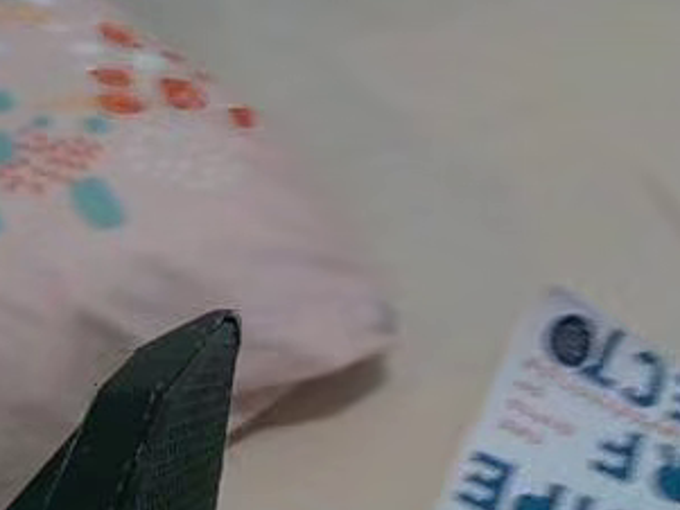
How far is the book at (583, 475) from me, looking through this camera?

Its depth is about 542 mm.

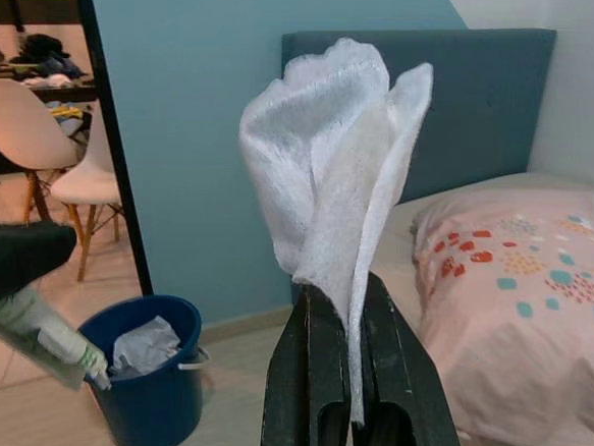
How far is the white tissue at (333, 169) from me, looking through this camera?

Its depth is about 102 mm.

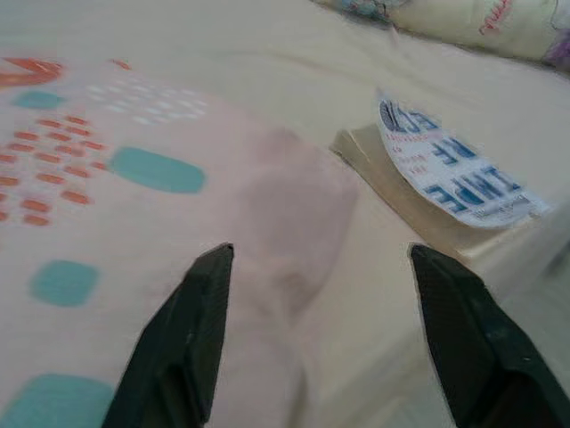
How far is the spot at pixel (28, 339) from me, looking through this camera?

Its depth is about 105 mm.

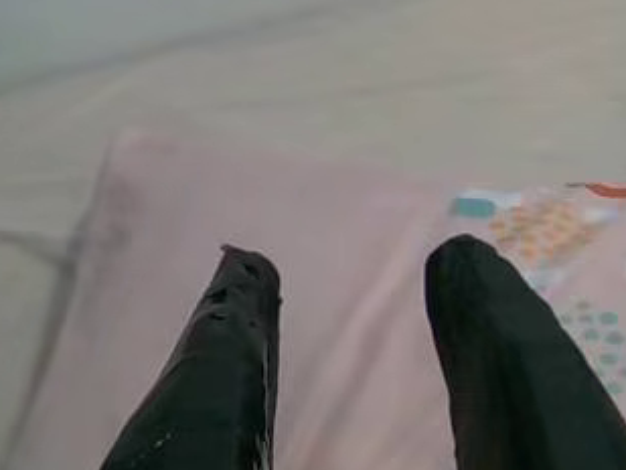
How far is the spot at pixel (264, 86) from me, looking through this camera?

Its depth is about 873 mm.

